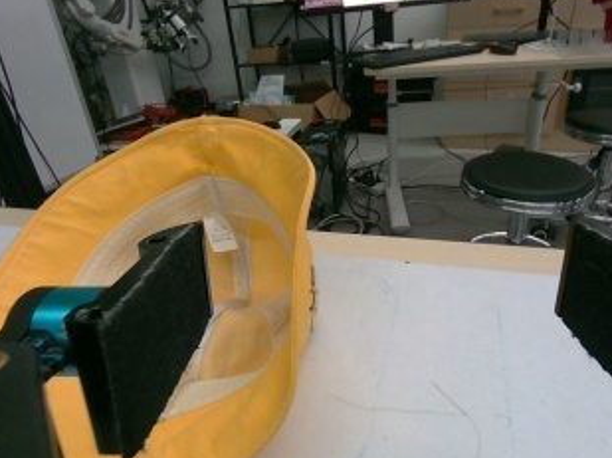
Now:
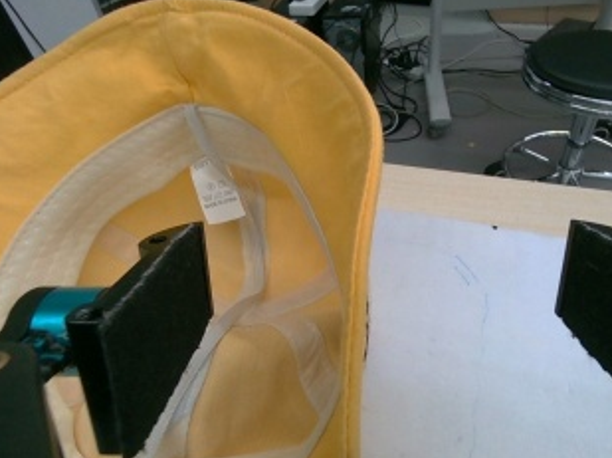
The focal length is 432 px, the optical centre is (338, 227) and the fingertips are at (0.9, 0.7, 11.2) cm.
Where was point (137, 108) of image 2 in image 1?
[176, 177]
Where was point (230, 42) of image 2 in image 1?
[237, 140]
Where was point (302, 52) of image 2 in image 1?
[276, 143]
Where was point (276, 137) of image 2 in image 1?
[260, 190]
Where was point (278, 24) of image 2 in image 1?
[264, 131]
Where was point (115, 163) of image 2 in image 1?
[158, 211]
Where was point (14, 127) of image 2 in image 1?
[102, 187]
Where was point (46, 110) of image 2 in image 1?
[122, 178]
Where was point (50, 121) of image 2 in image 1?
[123, 184]
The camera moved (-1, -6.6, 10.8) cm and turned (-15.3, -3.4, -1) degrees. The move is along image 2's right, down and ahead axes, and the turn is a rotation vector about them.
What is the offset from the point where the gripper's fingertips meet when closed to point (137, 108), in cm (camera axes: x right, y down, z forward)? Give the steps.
Same point in image 1: (176, 177)
Lens distortion: small
Without the rotation = (176, 177) rotated by (15.3, 3.4, 1) degrees = (196, 53)
Parallax in x = 196 - 137 = 59 px
Pixels from centre = 196 - 338 = -142 px
Depth = (focal length * move right - pixels from centre * move ahead) / parallax = (432 * (-1) - (-142) * 10.8) / 59 = (-432 - (-1533.6)) / 59 = 1101.6 / 59 = 18.7 cm
Right of the camera = (x - centre x) * depth / focal length = (137 - 338) * 18.7 / 432 = -8.7 cm
Down from the camera = (y - centre y) * depth / focal length = (108 - 227) * 18.7 / 432 = -5.2 cm
From the fingertips = (right, down, depth) - fingertips = (-8.7, -5.2, 18.7) - (0.9, 0.7, 11.2) = (-9.6, -5.9, 7.5) cm
Is that point where the fingertips would close? no
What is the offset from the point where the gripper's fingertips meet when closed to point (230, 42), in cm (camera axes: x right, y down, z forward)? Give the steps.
Same point in image 1: (237, 140)
Lens distortion: small
Without the rotation = (237, 140) rotated by (15.3, 3.4, 1) degrees = (258, 10)
Parallax in y = 10 - 42 = -32 px
Pixels from centre = 10 - 227 = -217 px
Depth = (focal length * move down - pixels from centre * move ahead) / parallax = (432 * (-6.6) - (-217) * 10.8) / (-32) = (-2851.2 - (-2343.6)) / (-32) = -507.6 / (-32) = 15.9 cm
Right of the camera = (x - centre x) * depth / focal length = (230 - 338) * 15.9 / 432 = -4.0 cm
Down from the camera = (y - centre y) * depth / focal length = (42 - 227) * 15.9 / 432 = -6.8 cm
From the fingertips = (right, down, depth) - fingertips = (-4.0, -6.8, 15.9) - (0.9, 0.7, 11.2) = (-4.9, -7.5, 4.7) cm
Is that point where the fingertips would close? no
